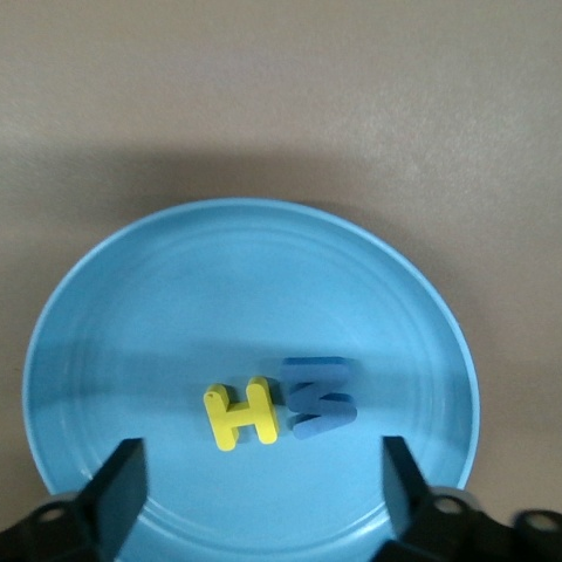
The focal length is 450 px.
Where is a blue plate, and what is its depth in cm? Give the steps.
Location: (210, 292)
Opposite edges: (25, 380), (475, 380)
Size in the image = 475 - 25 = 450 px
Real size: about 19.2 cm
Depth = focal length * real size / size in the image = 450 * 19.2 / 450 = 19.2 cm
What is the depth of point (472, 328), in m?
0.21
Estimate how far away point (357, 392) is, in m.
0.21
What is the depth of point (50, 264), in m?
0.21
